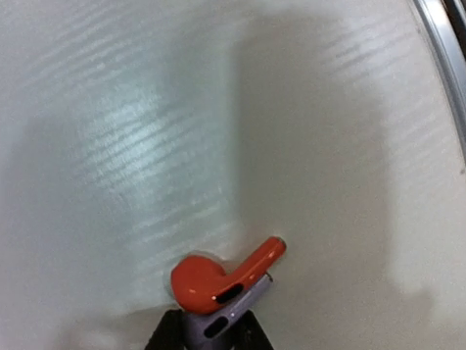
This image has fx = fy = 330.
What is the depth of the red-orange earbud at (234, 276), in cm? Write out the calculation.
Actual size ≈ 2.7 cm
Endpoints: (173, 290), (268, 269)
Apparent size = √((268 - 173)² + (290 - 269)²) = 97 px
Depth = focal length · actual size / apparent size = 330 · 2.7 / 97 = 9.2 cm
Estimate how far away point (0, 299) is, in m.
0.10
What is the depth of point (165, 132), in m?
0.09
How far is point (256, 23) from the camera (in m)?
0.09
